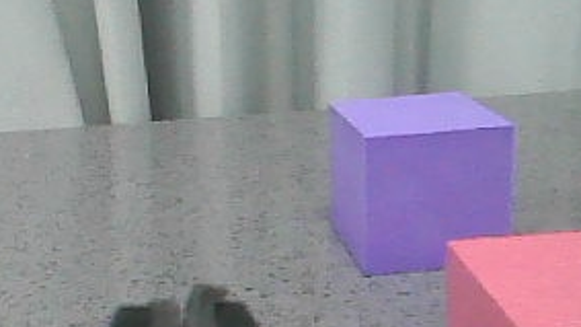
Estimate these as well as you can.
A grasp on the purple cube requires a jaw opening of about 7.8 cm.
The z-distance from the camera to the purple cube is 40.4 cm.
